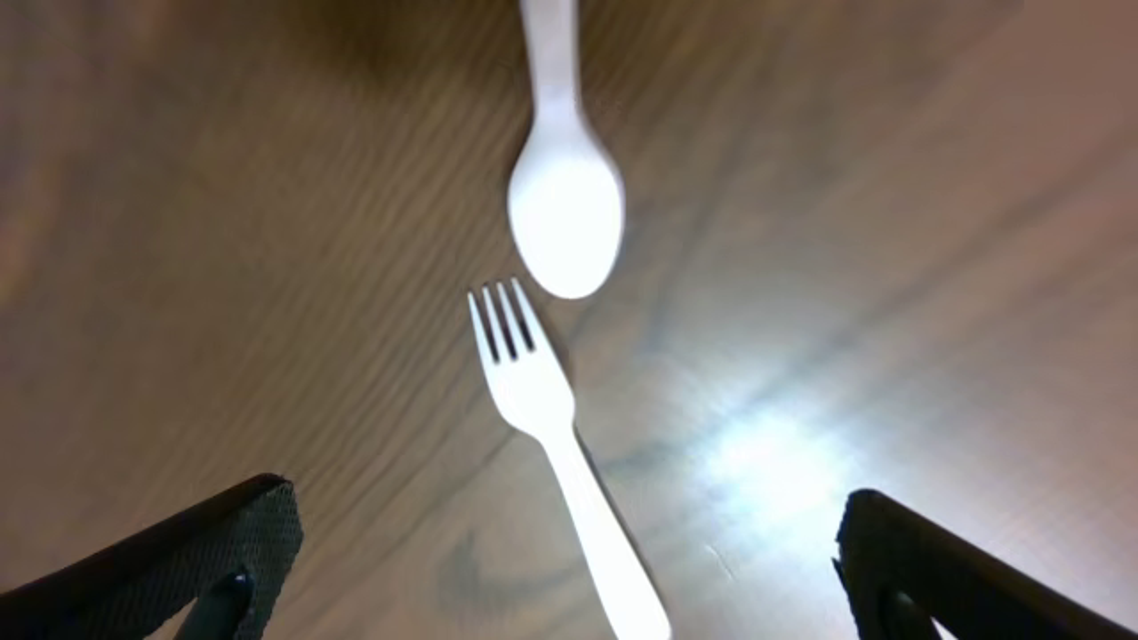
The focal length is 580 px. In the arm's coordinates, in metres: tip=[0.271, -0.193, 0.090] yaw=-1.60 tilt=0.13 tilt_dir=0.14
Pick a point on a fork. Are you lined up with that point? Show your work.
Fork: pixel (530, 392)
Spot straight below the gripper: (572, 333)
Gap right in the picture ≈ -0.013 m
Gap up in the picture ≈ -0.017 m
Picture right, in the arm's axes = (cos(yaw), sin(yaw)) = (cos(-1.60), sin(-1.60)) = (-0.029, -1.000)
Picture up, in the arm's axes = (-sin(yaw), cos(yaw)) = (1.000, -0.029)
Move = gap right × picture right + gap up × picture up = -0.013 × (-0.029, -1.000) + (-0.017) × (1.000, -0.029) = (-0.017, 0.013) m
New position = tip + move = (0.271, -0.193) + (-0.017, 0.013) = (0.254, -0.180) m
Length of the move = √((-0.017)² + 0.013²) = 0.021 m
Lined up (within 0.02 m)? 0.021 ≥ 0.02, so no
